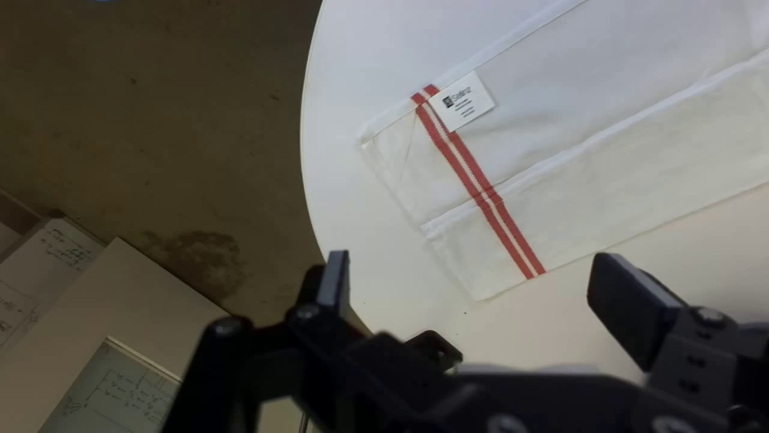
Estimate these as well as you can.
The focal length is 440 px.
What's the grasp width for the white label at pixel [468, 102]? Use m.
About 0.052 m.

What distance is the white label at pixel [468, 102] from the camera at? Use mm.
About 429 mm.

